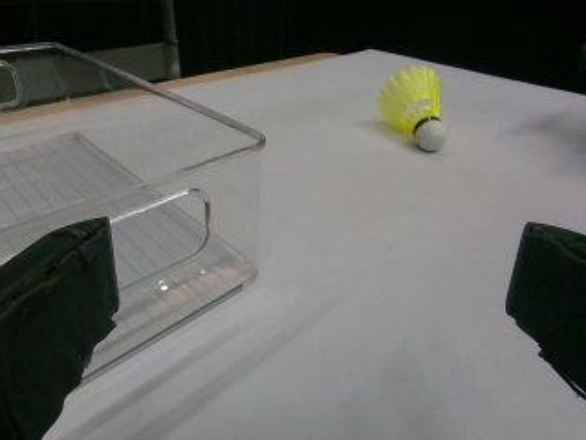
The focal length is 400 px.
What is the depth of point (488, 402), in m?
0.163
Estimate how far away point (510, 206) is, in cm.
29.1
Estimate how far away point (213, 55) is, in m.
1.859
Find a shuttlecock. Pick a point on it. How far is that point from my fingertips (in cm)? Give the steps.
Where the fingertips would meet: pixel (308, 246), depth ≈ 11.4 cm
Shuttlecock: pixel (407, 99), depth ≈ 37.3 cm
Ahead = object depth − fingertip depth = 37.3 − 11.4 = 25.9 cm
Right of the fingertips ≈ 11.5 cm
Down from the fingertips ≈ -12.1 cm
Straight-line distance = √(ahead² + right² + down²) = √(25.9² + 11.5² + (-12.1)²) = 30.8 cm
